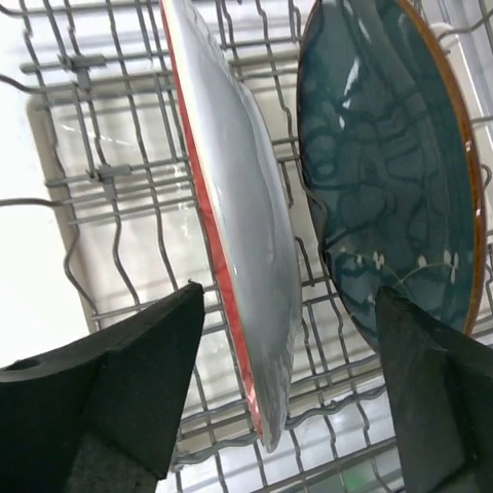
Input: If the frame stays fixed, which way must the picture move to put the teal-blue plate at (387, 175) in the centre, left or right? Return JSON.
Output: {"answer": "left"}
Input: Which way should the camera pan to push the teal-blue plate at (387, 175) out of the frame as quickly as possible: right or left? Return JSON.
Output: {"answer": "left"}
